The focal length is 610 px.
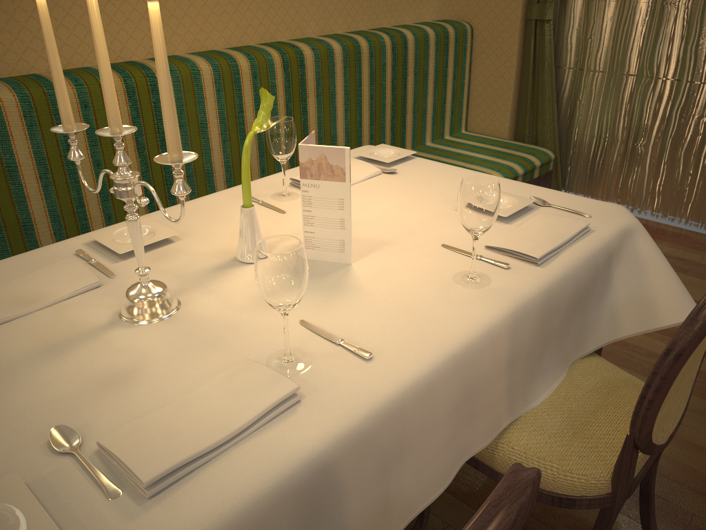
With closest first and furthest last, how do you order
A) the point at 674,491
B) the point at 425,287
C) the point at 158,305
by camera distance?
the point at 158,305, the point at 425,287, the point at 674,491

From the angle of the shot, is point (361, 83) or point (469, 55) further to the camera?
point (469, 55)

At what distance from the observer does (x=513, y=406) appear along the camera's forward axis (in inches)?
51.4

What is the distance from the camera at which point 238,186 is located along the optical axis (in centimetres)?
188

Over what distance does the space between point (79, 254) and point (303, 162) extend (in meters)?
0.59

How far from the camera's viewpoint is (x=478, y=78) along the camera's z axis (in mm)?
3842

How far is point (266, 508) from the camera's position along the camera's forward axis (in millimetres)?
825

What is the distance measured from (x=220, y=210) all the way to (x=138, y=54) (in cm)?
110

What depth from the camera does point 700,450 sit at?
191 centimetres

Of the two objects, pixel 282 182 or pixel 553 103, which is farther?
pixel 553 103

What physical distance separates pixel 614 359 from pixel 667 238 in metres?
1.31

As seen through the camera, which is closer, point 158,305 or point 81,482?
point 81,482

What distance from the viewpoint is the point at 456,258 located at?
4.67ft

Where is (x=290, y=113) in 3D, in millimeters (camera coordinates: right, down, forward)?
(-292, -707, 2858)

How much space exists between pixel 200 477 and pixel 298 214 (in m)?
0.94

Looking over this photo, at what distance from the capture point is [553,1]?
3.43 meters

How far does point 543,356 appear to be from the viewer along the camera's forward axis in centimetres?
138

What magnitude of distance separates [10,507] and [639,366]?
214cm

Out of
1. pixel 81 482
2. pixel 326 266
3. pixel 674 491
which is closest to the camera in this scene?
pixel 81 482

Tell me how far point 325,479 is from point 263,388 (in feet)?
0.56

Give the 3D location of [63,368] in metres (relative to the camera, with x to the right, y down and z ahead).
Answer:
(-0.50, 0.18, 1.06)

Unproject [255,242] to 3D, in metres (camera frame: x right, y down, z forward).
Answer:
(-0.22, -0.05, 1.40)

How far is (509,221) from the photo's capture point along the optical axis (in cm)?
162
